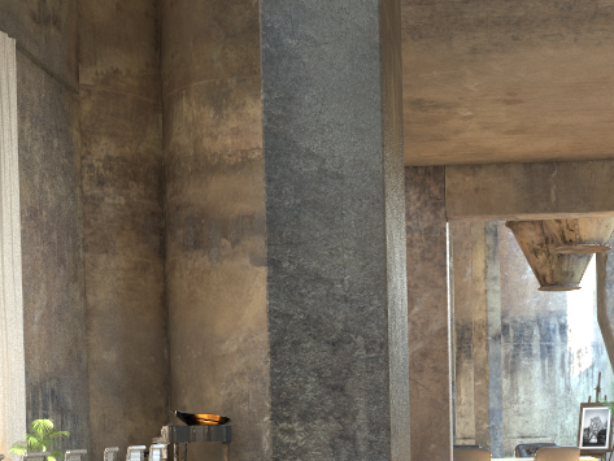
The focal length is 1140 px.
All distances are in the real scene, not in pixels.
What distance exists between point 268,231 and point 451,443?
7.81 metres

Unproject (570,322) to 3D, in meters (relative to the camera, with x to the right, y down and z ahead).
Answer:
(5.84, 1.97, 25.10)

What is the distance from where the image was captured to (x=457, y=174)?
12027 millimetres

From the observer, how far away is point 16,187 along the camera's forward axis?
22938 mm

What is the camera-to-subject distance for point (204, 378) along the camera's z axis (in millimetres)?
26091

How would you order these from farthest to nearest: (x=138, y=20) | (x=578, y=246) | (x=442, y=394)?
(x=138, y=20)
(x=578, y=246)
(x=442, y=394)

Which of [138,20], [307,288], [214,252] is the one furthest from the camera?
[138,20]

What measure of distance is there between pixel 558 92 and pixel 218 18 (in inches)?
722

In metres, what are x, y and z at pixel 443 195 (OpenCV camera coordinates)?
(1.41, -0.36, 12.01)

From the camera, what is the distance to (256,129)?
26.5 metres

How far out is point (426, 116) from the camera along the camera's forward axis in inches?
403

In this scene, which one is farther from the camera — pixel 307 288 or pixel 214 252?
pixel 214 252

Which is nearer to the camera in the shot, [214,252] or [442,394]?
[442,394]

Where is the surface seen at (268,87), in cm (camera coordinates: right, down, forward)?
(-13, -51, 439)

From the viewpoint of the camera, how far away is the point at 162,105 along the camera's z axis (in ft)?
93.7

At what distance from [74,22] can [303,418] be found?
24479 mm

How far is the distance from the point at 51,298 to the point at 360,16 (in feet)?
69.2

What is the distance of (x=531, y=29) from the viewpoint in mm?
8088

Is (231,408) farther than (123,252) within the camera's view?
No

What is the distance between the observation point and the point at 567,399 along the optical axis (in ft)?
81.3

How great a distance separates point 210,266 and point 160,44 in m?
5.90

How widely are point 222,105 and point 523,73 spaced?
18.1 m

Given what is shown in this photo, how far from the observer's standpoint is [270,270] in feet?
14.0
